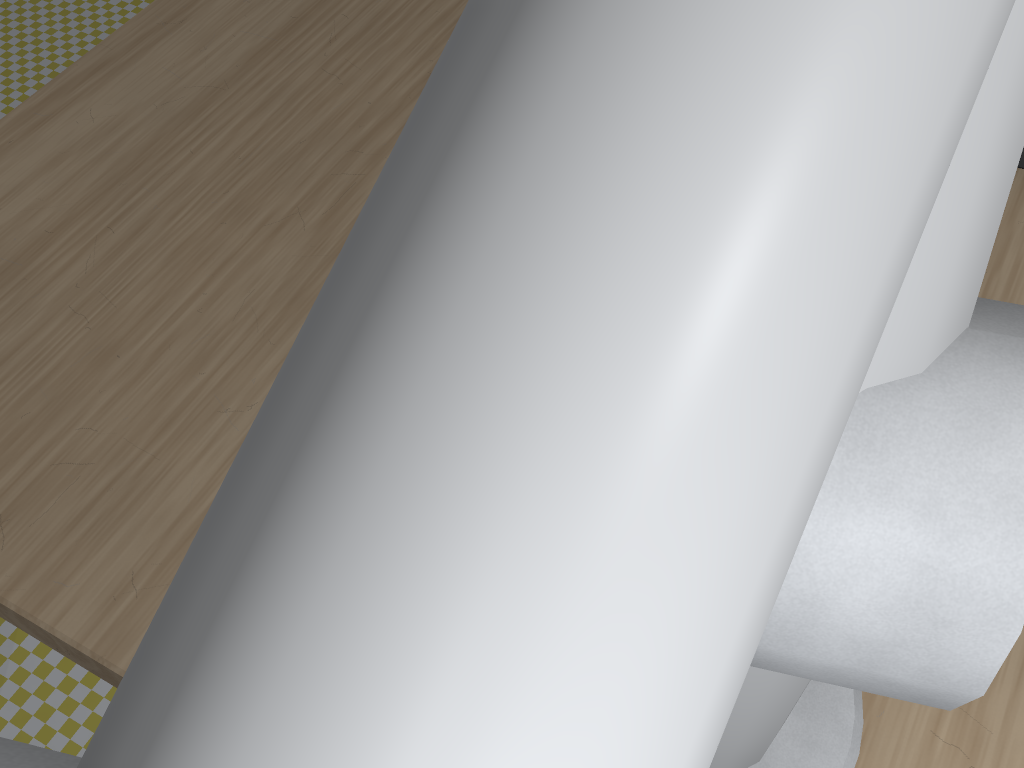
Along the camera's viewing axis, pixel [167, 357] is 0.505 m out.
The z-distance from the camera to pixel [180, 291] is 0.530 m.
The distance of pixel [63, 745] from pixel [797, 727] is about 1.180 m.
The distance from the camera to pixel [797, 727] is 0.371 m.
The front-to-back separation from pixel [622, 110] back to pixel [63, 745] is 1.185 m.
The distance from the camera to pixel [887, 42] comes out to 0.134 m.
Taking depth into account, pixel [167, 357] and pixel [622, 110] are 0.415 m apart.
